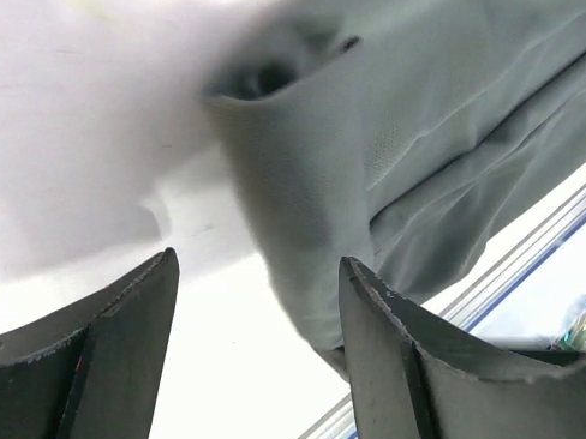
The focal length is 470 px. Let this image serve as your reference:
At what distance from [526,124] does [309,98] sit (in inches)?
6.54

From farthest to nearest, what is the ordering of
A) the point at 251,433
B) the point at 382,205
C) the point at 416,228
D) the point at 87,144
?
the point at 251,433, the point at 416,228, the point at 382,205, the point at 87,144

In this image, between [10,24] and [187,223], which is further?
[187,223]

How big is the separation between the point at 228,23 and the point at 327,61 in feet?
0.110

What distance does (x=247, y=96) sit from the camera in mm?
145

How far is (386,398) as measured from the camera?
0.088 metres

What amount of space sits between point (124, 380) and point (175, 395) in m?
0.129

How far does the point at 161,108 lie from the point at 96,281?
0.062 metres

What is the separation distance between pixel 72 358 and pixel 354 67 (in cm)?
12.0

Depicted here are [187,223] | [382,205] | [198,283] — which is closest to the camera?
[187,223]

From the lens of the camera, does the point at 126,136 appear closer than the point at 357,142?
Yes

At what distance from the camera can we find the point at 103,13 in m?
0.107

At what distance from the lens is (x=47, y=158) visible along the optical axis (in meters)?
0.118

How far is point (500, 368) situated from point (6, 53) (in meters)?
0.113

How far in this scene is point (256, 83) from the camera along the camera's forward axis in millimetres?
144

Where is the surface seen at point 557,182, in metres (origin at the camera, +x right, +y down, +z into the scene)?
(0.186, -0.026, 0.334)

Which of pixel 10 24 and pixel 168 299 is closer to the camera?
pixel 10 24

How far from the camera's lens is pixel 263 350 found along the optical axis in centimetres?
24.4

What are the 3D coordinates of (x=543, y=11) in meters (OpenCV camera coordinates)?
(0.111, -0.092, 0.208)

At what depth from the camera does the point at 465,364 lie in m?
0.070

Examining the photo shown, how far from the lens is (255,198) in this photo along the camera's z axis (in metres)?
0.159

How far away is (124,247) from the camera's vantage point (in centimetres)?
15.0

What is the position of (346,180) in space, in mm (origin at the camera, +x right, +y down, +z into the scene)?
(19, -14, 167)
